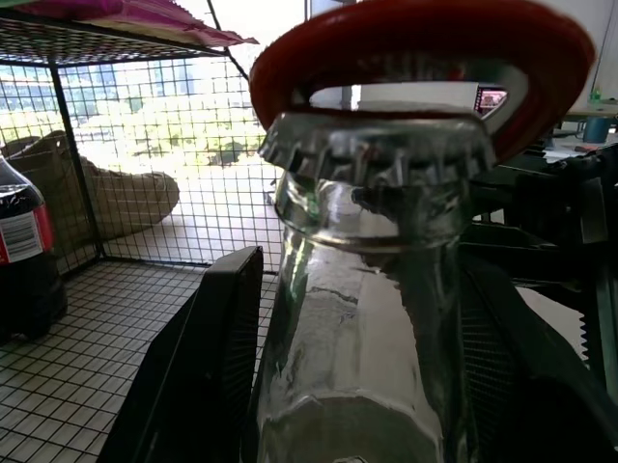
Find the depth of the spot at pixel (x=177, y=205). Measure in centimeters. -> I'd estimate 51.1 cm.
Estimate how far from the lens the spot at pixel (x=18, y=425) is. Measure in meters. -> Roughly 0.205 m.
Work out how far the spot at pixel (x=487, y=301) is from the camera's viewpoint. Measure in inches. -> Around 2.7 in.
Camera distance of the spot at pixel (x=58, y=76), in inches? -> Its depth is about 14.1 in.
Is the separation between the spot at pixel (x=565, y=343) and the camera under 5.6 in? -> yes
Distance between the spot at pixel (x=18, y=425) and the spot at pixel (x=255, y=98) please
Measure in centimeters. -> That's roughly 24.5 cm.
